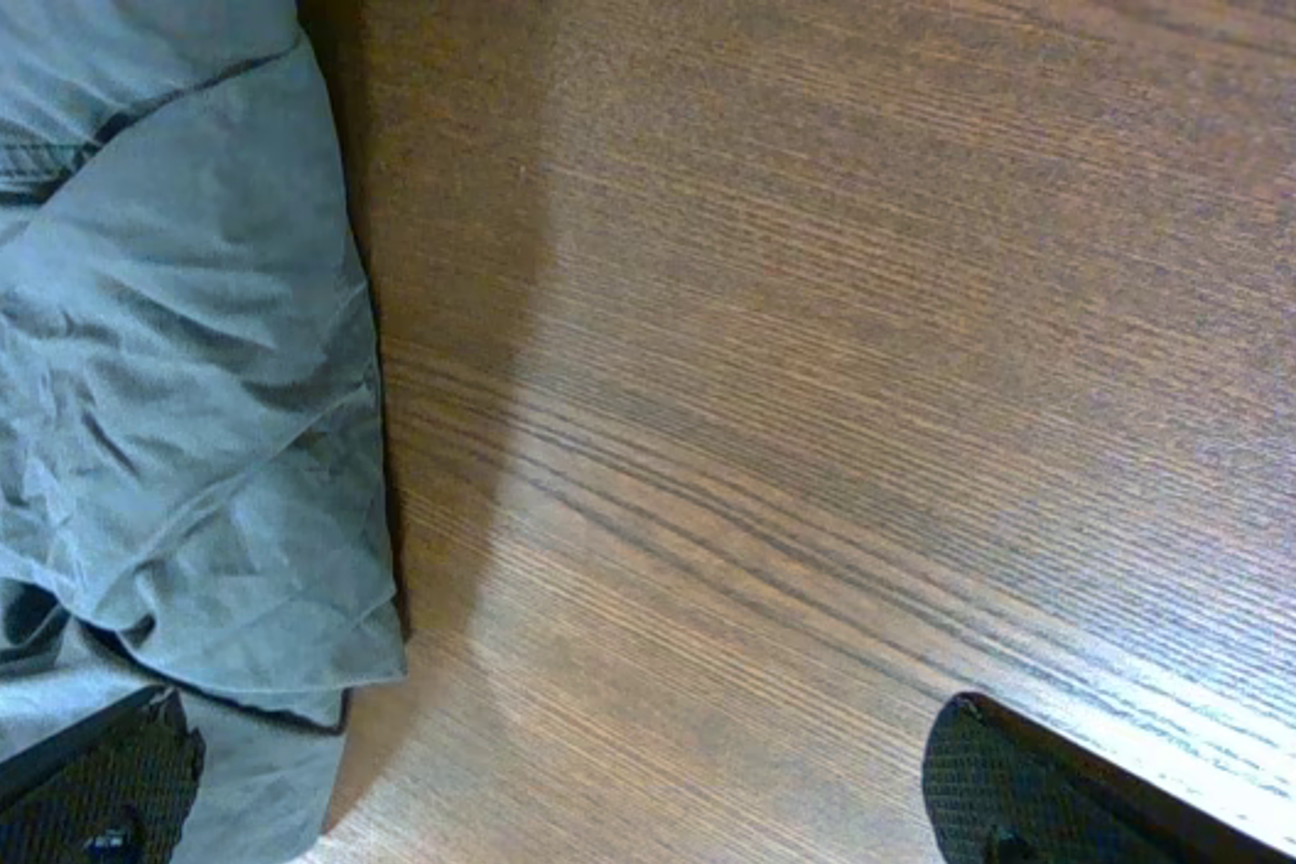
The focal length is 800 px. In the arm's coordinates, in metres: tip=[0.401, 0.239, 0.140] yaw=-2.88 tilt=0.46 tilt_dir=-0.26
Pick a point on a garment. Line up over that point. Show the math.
Garment: pixel (79, 303)
Spot straight below the gripper: (769, 465)
Gap right in the picture ≈ -0.204 m
Gap up in the picture ≈ 0.044 m
Picture right, in the arm's axes = (cos(yaw), sin(yaw)) = (cos(-2.88), sin(-2.88)) = (-0.966, -0.259)
Picture up, in the arm's axes = (-sin(yaw), cos(yaw)) = (0.259, -0.966)
Move = gap right × picture right + gap up × picture up = -0.204 × (-0.966, -0.259) + 0.044 × (0.259, -0.966) = (0.208, 0.010) m
New position = tip + move = (0.401, 0.239) + (0.208, 0.010) = (0.609, 0.249) m
Distance to move = √(0.208² + 0.010²) = 0.208 m
Lined up before the move (within 0.02 m)? 0.208 ≥ 0.02, so no
